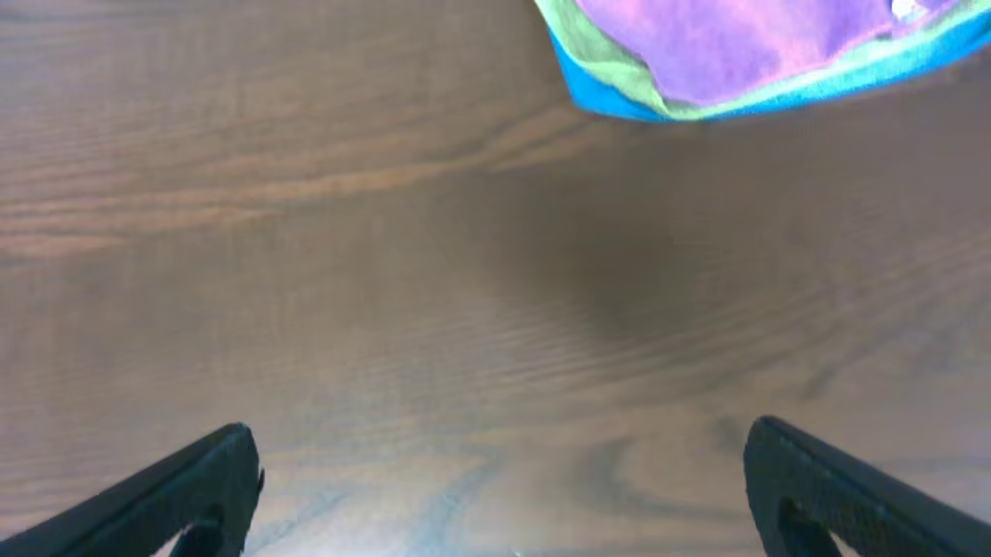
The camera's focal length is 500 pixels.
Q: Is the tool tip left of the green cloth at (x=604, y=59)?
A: Yes
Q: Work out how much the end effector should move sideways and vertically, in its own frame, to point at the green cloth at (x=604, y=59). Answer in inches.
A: right 2.8; up 2.5
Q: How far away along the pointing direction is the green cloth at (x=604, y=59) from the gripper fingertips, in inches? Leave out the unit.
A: 11.0
